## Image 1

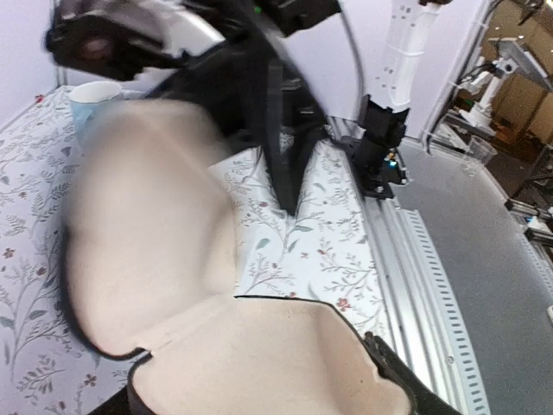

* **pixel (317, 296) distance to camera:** 32.7 centimetres
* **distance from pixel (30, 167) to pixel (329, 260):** 48.1 centimetres
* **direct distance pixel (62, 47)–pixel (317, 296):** 32.5 centimetres
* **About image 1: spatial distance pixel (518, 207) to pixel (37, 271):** 101.0 centimetres
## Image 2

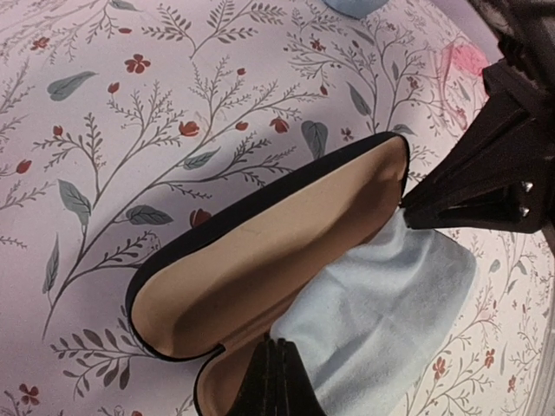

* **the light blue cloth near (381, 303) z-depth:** 11.6 centimetres
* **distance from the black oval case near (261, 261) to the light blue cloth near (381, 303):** 5.5 centimetres
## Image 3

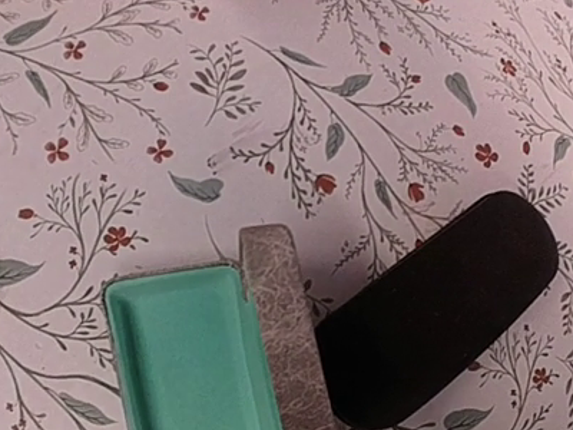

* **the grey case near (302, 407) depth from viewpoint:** 14.3 centimetres
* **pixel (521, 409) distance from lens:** 24.5 centimetres
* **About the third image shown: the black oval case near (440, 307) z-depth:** 21.3 centimetres
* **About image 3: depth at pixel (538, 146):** 30.0 centimetres
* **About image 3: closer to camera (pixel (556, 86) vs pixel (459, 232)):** pixel (459, 232)
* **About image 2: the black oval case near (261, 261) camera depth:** 11.7 centimetres
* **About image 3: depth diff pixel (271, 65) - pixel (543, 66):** -5.2 centimetres
